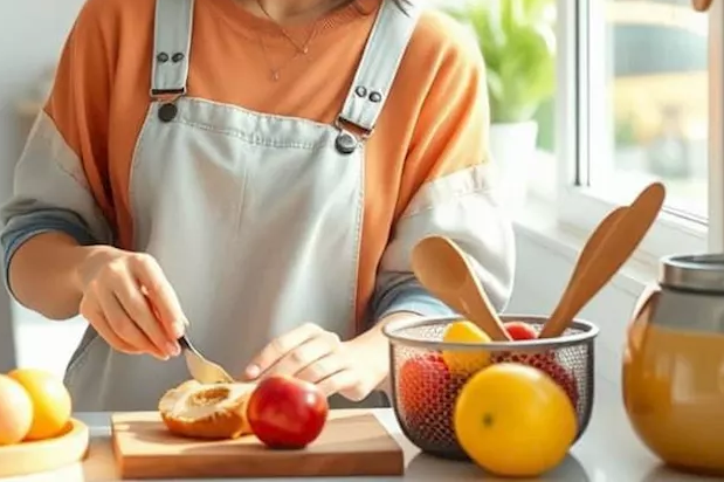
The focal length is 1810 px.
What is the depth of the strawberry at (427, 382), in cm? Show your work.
Opposite edges: (427, 353), (427, 417)
Actual size across the view ~ 4.6 cm
Apparent size = 417 - 353 = 64 px
Distance = focal length * actual size / apparent size = 1810 * 4.6 / 64 = 130.1 cm
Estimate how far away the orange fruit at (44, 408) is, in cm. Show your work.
Opposite edges: (33, 367), (52, 438)
Actual size across the view ~ 5.2 cm
Apparent size = sqrt((52 - 33)**2 + (438 - 367)**2) = 73 px
Distance = focal length * actual size / apparent size = 1810 * 5.2 / 73 = 128.9 cm
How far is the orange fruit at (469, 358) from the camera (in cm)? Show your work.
Opposite edges: (464, 319), (464, 377)
Actual size across the view ~ 4.2 cm
Apparent size = 377 - 319 = 58 px
Distance = focal length * actual size / apparent size = 1810 * 4.2 / 58 = 131.1 cm
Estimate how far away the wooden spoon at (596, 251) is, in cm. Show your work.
Opposite edges: (657, 182), (544, 337)
Actual size across the view ~ 13.9 cm
Apparent size = sqrt((657 - 544)**2 + (337 - 182)**2) = 192 px
Distance = focal length * actual size / apparent size = 1810 * 13.9 / 192 = 131.0 cm
